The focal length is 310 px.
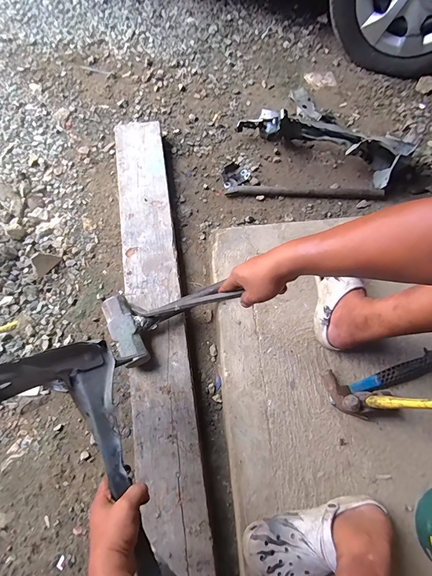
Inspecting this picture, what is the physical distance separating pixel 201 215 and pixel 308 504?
80.7 cm

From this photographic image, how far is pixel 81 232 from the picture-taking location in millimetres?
971

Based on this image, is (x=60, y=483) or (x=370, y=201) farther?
(x=370, y=201)

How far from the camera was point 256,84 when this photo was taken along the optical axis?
1222 millimetres

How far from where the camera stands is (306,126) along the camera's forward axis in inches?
39.30

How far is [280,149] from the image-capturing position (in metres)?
1.09

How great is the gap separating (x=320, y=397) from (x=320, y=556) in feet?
0.96

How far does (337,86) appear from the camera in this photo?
1237mm

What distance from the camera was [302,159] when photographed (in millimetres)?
1075

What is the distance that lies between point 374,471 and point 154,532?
49.2cm

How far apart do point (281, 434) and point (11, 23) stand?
6.288ft

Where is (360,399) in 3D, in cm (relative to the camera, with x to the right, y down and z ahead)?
(30.8, 24.0, 66.1)

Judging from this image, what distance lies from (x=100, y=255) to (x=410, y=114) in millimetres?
1226

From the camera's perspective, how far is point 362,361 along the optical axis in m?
0.76

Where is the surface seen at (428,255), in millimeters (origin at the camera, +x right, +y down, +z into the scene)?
(219, -32, 326)

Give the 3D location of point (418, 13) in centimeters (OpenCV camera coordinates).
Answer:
(66.5, -90.0, 107.1)

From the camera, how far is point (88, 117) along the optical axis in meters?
1.16

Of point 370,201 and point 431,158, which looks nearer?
point 370,201

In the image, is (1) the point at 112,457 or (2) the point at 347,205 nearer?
(1) the point at 112,457

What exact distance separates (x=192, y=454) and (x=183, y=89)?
4.093ft

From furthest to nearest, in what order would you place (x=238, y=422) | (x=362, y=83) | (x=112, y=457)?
(x=362, y=83) → (x=238, y=422) → (x=112, y=457)

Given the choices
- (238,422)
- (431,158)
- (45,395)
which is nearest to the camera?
(238,422)

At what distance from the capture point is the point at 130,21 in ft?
4.42
